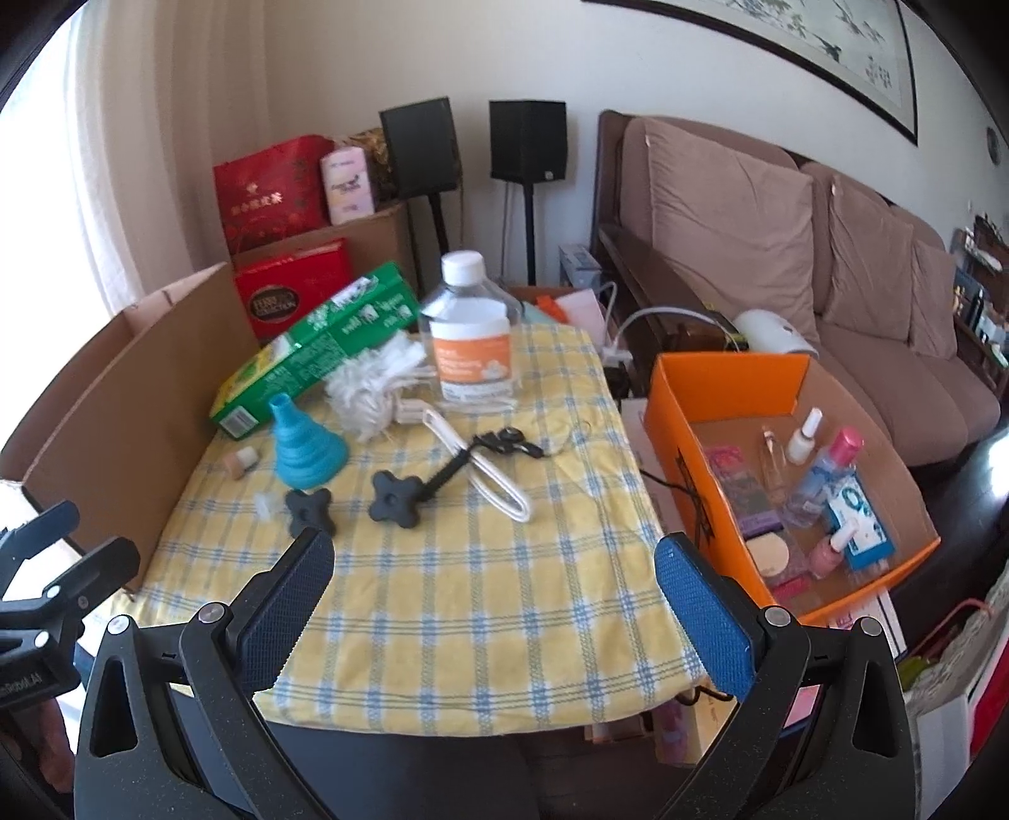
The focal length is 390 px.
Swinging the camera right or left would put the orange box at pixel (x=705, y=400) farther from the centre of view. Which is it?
left
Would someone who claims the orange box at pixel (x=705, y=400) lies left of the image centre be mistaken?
yes
